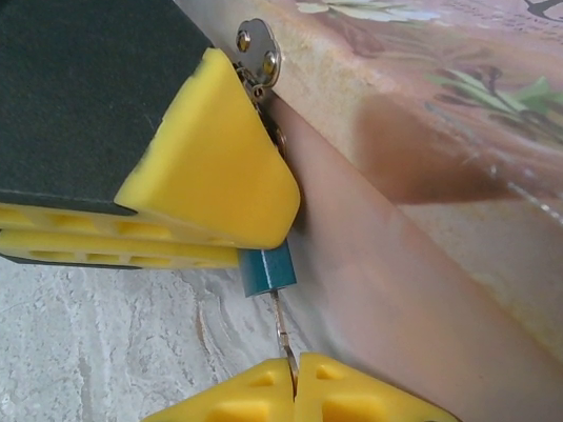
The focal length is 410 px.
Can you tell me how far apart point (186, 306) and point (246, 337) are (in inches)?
1.43

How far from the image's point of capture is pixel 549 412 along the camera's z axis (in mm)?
56

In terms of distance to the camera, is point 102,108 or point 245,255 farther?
point 245,255

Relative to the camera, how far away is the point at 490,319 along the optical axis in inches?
2.44

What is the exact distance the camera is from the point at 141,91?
6.6 centimetres

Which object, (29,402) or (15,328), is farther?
(15,328)

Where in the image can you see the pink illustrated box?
[446, 86]

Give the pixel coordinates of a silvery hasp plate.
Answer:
(258, 48)

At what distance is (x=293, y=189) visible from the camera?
0.312 feet

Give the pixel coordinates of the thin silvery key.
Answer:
(283, 328)

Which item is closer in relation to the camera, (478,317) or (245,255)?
(478,317)

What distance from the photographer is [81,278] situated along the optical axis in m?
0.225

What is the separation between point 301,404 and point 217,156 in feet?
0.152

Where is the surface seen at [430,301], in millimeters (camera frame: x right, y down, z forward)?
(27, 16, 73)

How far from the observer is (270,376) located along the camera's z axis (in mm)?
81

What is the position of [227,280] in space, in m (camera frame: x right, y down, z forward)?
(-0.027, 0.035, 0.208)

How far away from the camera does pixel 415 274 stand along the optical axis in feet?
0.249

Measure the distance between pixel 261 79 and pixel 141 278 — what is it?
0.150m

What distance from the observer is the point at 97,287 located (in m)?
0.219

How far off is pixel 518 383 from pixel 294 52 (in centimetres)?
7.6

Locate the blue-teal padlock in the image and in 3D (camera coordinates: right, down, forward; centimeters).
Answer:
[268, 273], at (-0.3, 1.6, 10.6)
